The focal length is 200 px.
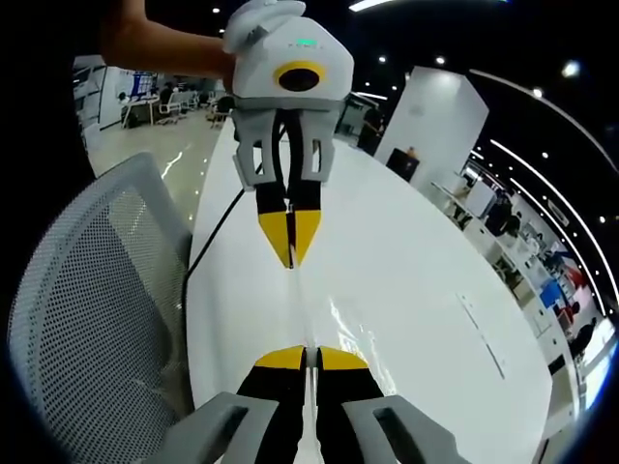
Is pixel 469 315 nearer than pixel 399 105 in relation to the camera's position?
Yes

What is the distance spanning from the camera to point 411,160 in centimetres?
222.3

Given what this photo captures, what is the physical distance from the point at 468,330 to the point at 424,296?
0.160m

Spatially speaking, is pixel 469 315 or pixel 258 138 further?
pixel 469 315

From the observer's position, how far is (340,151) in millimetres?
1222

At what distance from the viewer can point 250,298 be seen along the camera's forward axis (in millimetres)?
257

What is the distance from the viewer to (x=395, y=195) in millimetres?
854

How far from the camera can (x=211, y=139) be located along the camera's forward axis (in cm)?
306.2

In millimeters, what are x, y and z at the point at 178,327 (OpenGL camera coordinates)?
(-157, -96, -195)

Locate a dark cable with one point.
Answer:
(212, 237)

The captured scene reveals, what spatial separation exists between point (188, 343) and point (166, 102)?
5.641m

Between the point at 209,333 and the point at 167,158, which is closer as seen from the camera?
the point at 209,333

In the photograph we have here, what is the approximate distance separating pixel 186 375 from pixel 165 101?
5.673m

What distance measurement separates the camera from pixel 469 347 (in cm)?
30.1

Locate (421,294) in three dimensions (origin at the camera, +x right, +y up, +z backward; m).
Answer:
(0.237, -0.100, -0.382)

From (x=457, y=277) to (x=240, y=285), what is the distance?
0.600 metres

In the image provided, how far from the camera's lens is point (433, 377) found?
0.769ft

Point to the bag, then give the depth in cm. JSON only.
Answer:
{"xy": [334, 319], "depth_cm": 27.6}

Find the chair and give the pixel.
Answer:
[87,319]

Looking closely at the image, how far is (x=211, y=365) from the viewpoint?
17.3cm
